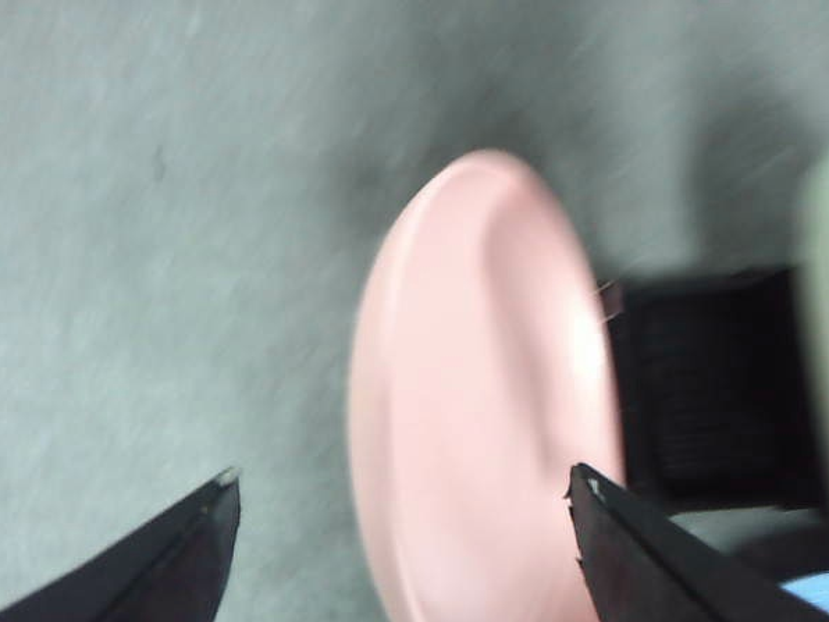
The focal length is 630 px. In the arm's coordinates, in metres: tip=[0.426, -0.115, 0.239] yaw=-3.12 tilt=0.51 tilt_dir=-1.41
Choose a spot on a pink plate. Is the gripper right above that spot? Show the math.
Pink plate: at (488, 419)
Spot straight below the gripper: (433, 461)
Error right in the image ~ 0.021 m
Error up in the image ~ 0.015 m
Image right, in the arm's axes = (cos(yaw), sin(yaw)) = (cos(-3.12), sin(-3.12)) = (-1.000, -0.022)
Image up, in the arm's axes = (-sin(yaw), cos(yaw)) = (0.022, -1.000)
Move = error right * image right + error up * image up = 0.021 * (-1.000, -0.022) + 0.015 * (0.022, -1.000) = (-0.021, -0.015) m
Target = tip + move = (0.426, -0.115) + (-0.021, -0.015) = (0.405, -0.130) m
Length of the move = sqrt((-0.021)**2 + (-0.015)**2) = 0.026 m
Lined up (within 0.02 m)? 0.026 >= 0.02, so no
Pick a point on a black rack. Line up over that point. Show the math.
Black rack: at (704, 381)
Spot straight below the gripper: (433, 461)
Error right in the image ~ 0.132 m
Error up in the image ~ 0.033 m
Image right, in the arm's axes = (cos(yaw), sin(yaw)) = (cos(-3.12), sin(-3.12)) = (-1.000, -0.022)
Image up, in the arm's axes = (-sin(yaw), cos(yaw)) = (0.022, -1.000)
Move = error right * image right + error up * image up = 0.132 * (-1.000, -0.022) + 0.033 * (0.022, -1.000) = (-0.131, -0.036) m
Target = tip + move = (0.426, -0.115) + (-0.131, -0.036) = (0.295, -0.151) m
Length of the move = sqrt((-0.131)**2 + (-0.036)**2) = 0.136 m
Already lined up (within 0.02 m)? 0.136 >= 0.02, so no
